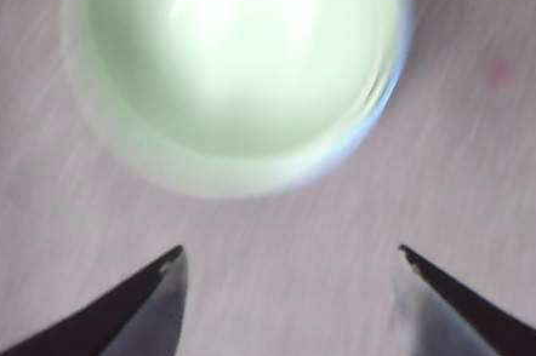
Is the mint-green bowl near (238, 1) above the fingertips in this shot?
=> yes
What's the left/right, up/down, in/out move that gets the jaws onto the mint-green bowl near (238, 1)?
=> left 2.6 centimetres, up 4.6 centimetres, forward 15.8 centimetres
